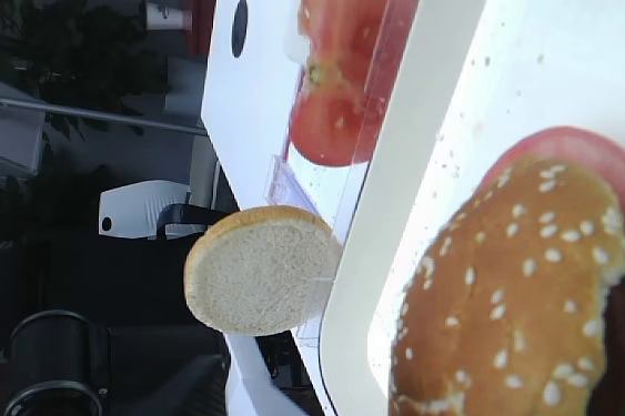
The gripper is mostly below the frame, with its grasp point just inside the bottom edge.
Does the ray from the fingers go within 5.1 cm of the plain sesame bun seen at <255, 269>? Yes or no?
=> no
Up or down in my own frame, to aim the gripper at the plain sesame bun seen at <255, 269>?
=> down
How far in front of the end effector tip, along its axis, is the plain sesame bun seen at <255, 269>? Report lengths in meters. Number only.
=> 0.161
